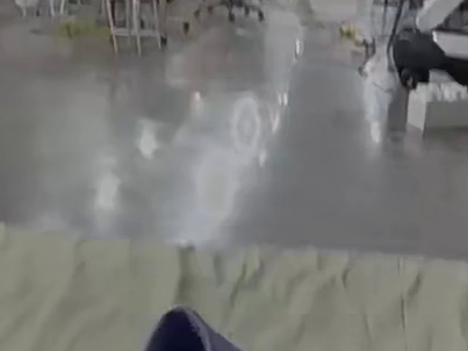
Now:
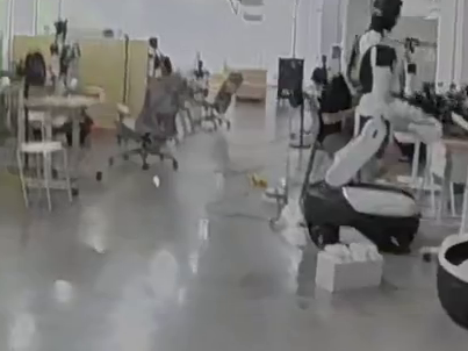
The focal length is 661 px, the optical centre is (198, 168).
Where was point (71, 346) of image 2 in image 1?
[166, 175]
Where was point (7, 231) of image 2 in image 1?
[95, 79]
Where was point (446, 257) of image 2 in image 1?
out of view
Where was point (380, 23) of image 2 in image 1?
out of view
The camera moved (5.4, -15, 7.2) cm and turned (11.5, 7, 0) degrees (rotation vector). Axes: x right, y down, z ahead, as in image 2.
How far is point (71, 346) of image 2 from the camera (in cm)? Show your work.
In image 1: (166, 175)
Lens distortion: too large to triangulate
Estimated depth ≈ 249.8 cm
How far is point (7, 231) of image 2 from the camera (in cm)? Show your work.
In image 1: (95, 79)
Lens distortion: too large to triangulate
Estimated depth ≈ 409.4 cm
